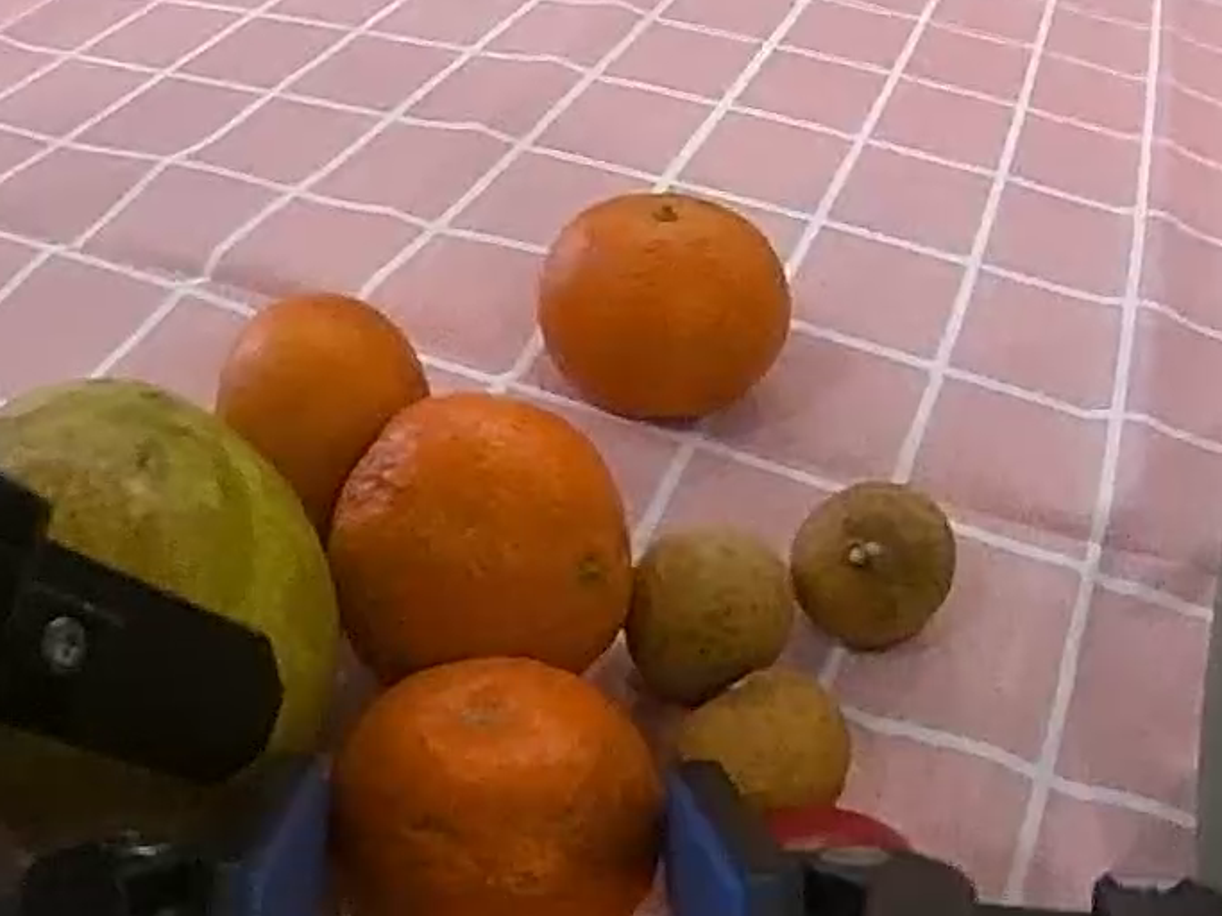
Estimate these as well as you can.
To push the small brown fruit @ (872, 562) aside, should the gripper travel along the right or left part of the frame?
right
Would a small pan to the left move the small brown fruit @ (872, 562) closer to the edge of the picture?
yes
